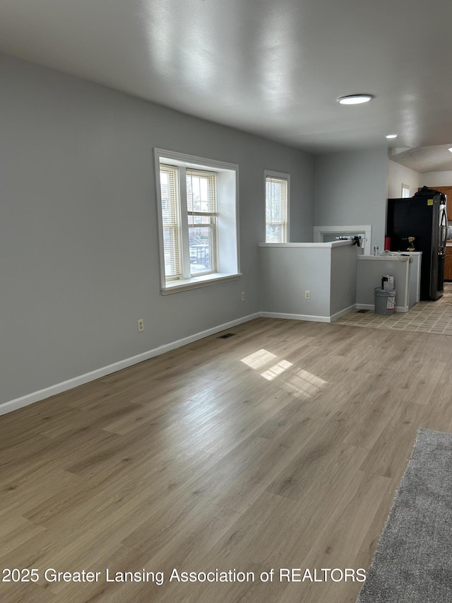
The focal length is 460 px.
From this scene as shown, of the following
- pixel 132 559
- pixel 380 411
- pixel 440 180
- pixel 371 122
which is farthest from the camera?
pixel 440 180

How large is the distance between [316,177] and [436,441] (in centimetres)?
618

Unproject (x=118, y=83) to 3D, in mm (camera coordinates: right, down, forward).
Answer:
(-888, -1793, 3771)

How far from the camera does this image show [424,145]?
7.19 metres

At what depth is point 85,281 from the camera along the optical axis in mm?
3799

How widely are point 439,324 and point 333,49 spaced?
384cm

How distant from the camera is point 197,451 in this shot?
266cm

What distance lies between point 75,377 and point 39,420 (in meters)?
0.67

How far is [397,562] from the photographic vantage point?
5.73 ft

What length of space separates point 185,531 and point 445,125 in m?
5.68

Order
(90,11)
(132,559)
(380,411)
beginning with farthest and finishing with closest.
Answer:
(380,411), (90,11), (132,559)

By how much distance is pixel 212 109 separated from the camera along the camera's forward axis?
4.66 m

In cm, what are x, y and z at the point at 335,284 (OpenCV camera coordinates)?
(145, -22, 606)

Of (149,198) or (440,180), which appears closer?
(149,198)

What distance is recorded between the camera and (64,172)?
3553 millimetres

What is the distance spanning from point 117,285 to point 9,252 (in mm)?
1083

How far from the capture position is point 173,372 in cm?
409

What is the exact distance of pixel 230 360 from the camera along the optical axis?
14.5 ft

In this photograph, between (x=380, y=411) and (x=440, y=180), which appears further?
(x=440, y=180)

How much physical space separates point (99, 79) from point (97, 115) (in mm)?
278

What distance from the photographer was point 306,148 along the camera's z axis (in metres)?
7.31

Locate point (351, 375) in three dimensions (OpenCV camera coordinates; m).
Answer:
(1.08, 0.63, 3.94)

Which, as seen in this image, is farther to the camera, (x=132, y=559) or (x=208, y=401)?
(x=208, y=401)
